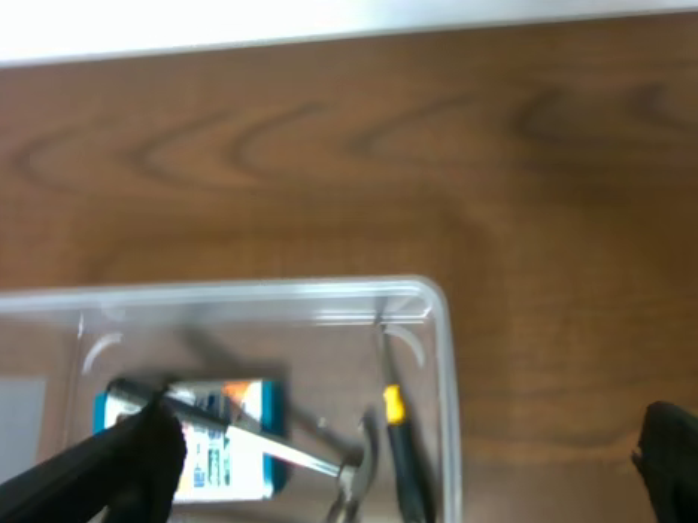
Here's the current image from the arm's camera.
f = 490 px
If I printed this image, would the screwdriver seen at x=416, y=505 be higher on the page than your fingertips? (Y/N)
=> N
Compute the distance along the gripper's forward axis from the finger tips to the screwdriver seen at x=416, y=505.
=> around 156 mm
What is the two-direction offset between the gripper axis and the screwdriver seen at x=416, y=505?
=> right: 5 mm, down: 210 mm
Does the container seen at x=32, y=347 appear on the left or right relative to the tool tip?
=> left
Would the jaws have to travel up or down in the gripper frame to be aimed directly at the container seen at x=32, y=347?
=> down
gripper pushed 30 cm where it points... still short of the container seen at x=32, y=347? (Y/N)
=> N
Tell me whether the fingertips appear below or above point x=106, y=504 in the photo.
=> above
